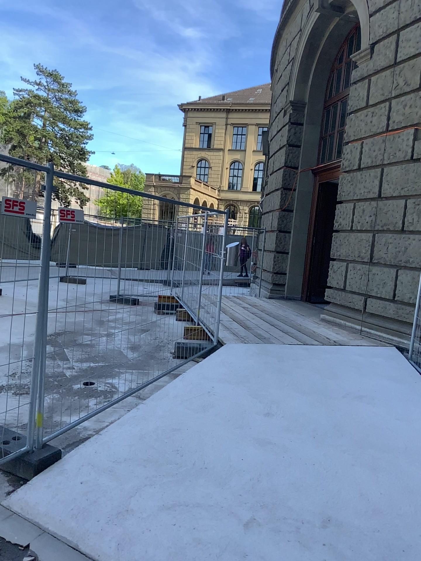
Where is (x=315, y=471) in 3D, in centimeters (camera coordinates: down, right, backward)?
(130, 70, -309)

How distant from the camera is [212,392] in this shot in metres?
4.34

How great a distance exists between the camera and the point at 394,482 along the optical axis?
3.03m

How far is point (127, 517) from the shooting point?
2.54 m

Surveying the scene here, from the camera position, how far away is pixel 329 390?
456cm

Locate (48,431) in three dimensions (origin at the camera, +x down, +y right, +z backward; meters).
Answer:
(1.18, -1.21, -3.50)

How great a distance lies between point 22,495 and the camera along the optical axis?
2.64 meters

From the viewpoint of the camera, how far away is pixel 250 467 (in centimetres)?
310

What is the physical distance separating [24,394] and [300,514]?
2.70 m

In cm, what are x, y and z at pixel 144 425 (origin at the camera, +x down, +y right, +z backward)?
(116, -50, -358)

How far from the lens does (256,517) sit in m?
2.60

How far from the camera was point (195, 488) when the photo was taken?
9.27 ft

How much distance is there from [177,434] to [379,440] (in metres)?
1.55

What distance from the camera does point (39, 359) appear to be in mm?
3012
